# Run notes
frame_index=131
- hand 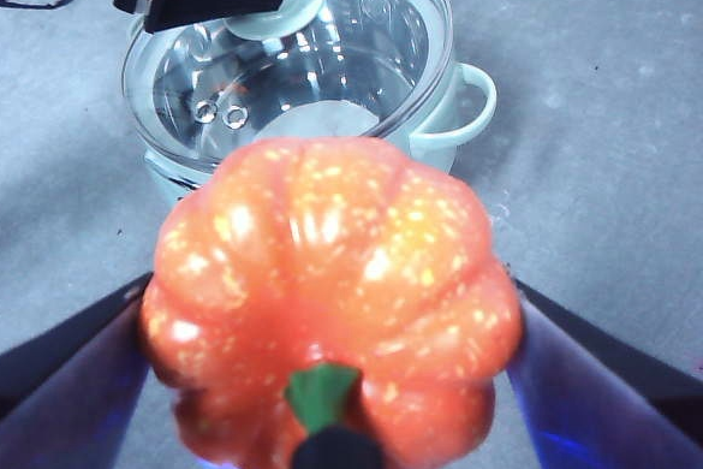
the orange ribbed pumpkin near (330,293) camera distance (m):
0.089
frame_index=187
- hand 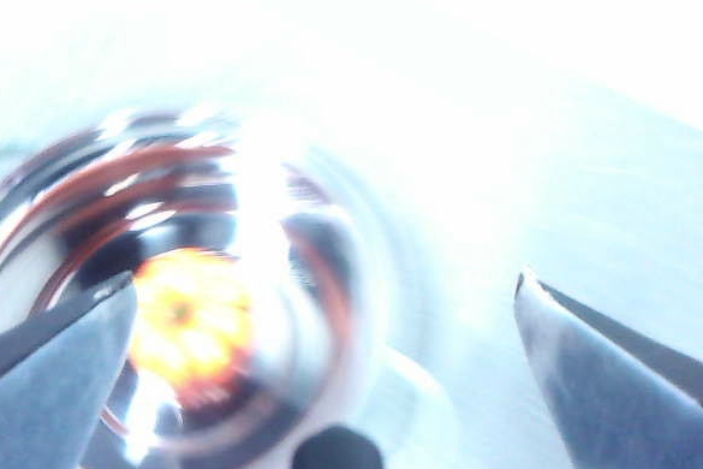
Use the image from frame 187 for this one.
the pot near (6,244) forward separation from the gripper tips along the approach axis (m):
0.154
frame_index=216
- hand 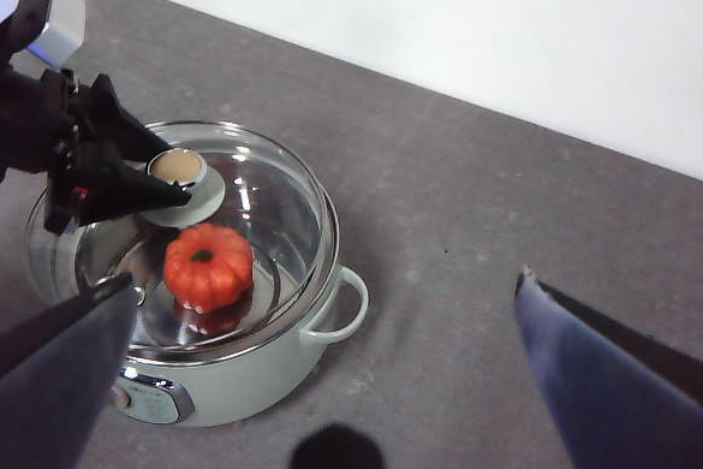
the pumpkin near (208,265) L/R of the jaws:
left
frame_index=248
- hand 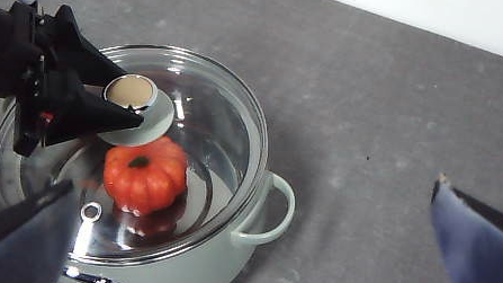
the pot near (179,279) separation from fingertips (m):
0.315
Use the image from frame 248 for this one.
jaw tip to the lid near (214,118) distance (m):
0.411
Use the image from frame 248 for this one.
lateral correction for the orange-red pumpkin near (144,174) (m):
left: 0.103
